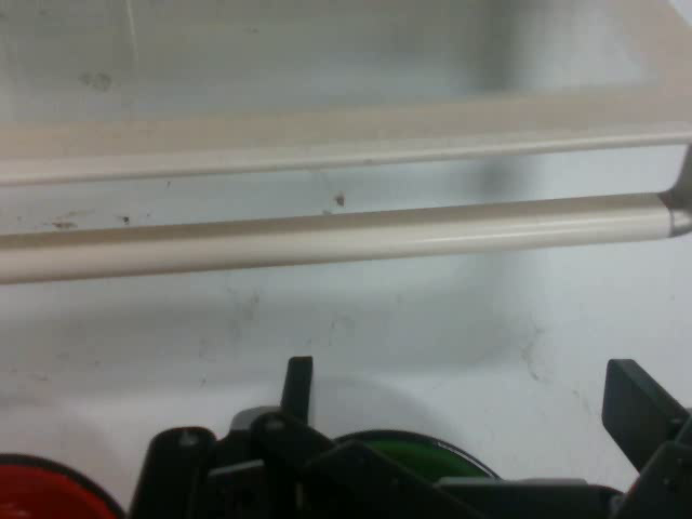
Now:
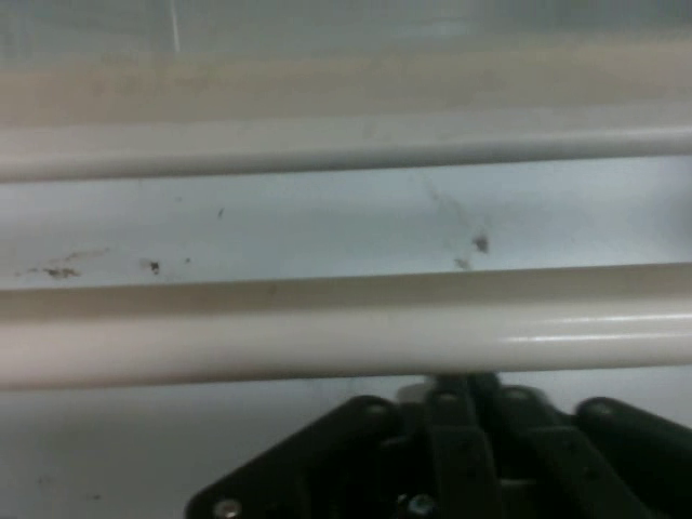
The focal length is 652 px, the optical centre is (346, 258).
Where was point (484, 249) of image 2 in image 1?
[342, 204]
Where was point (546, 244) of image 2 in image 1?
[381, 199]
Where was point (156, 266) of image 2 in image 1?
[127, 219]
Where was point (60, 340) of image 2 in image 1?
[90, 253]
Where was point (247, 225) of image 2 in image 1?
[186, 191]
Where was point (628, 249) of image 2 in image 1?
[431, 201]
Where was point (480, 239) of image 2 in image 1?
[339, 197]
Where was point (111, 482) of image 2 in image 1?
[107, 353]
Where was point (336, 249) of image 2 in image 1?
[246, 205]
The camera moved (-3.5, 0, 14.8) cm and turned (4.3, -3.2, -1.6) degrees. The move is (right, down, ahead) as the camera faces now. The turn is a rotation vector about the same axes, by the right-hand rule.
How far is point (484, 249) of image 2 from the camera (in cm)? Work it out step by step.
Match in image 1: (342, 204)
Lens distortion: small
Without the rotation = (342, 204) rotated by (-4.3, 3.2, 1.6) degrees = (379, 253)
Shift in x = 379 − 484 = -105 px
Pixels from centre = 379 − 346 = 33 px
Depth = (focal length × move right − pixels from centre × move ahead) ÷ shift = (652 × (-3.5) − 33 × 14.8) ÷ (-105) = (-2282 − 488.4) ÷ (-105) = -2770.4 ÷ (-105) = 26.4 cm
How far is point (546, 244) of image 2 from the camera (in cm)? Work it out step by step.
Match in image 1: (381, 199)
Lens distortion: small
Without the rotation = (381, 199) rotated by (-4.3, 3.2, 1.6) degrees = (418, 249)
Shift in x = 418 − 546 = -128 px
Pixels from centre = 418 − 346 = 72 px
Depth = (focal length × move right − pixels from centre × move ahead) ÷ shift = (652 × (-3.5) − 72 × 14.8) ÷ (-128) = (-2282 − 1065.6) ÷ (-128) = -3347.6 ÷ (-128) = 26.2 cm
